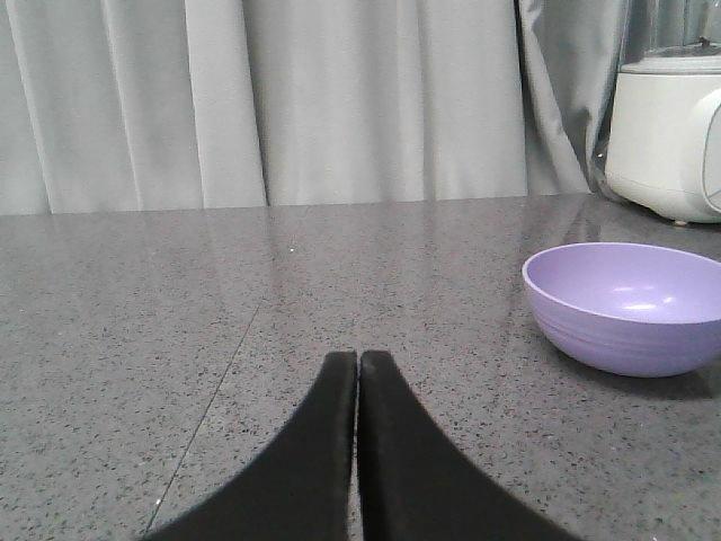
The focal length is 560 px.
Question: If the gripper were to line up with the lavender bowl, would it shift left or right?
Answer: right

Question: Along the approach direction, how far must the gripper still advance to reach the lavender bowl in cm? Digits only.
Answer: 26.5

